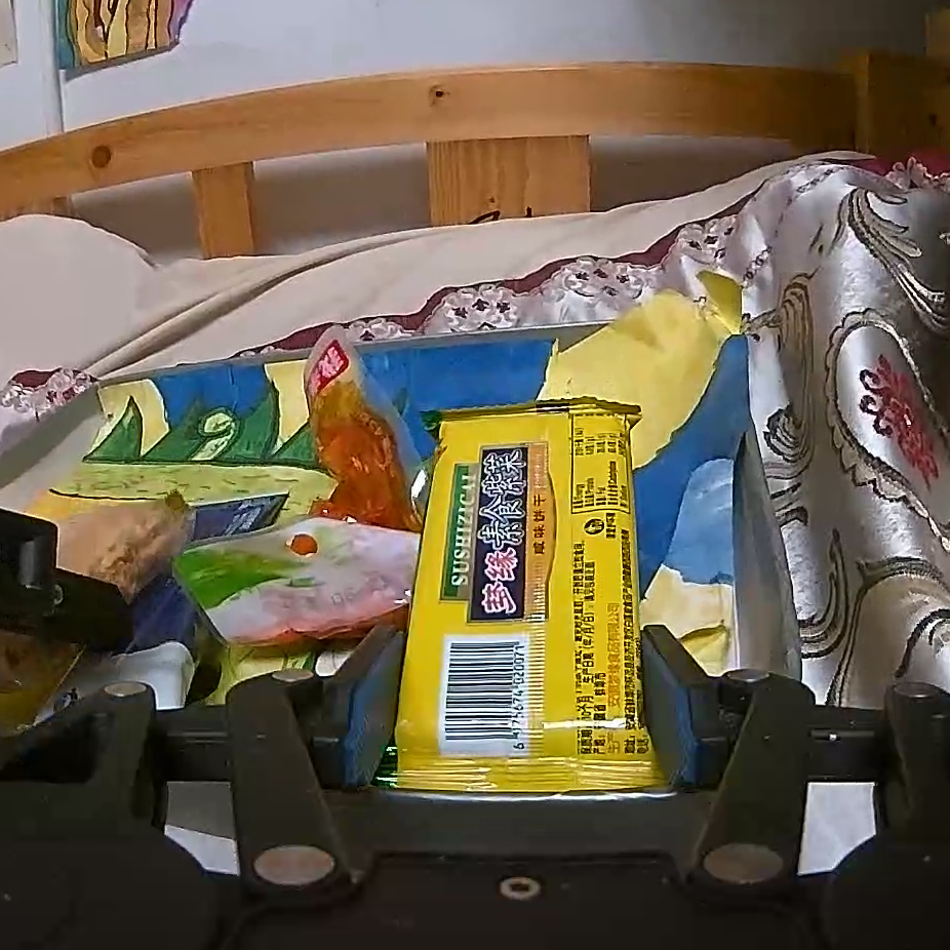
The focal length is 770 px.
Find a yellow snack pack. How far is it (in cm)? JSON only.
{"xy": [520, 689], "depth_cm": 13.4}
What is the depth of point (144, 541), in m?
0.213
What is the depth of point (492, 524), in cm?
16.2
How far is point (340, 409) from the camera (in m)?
0.247
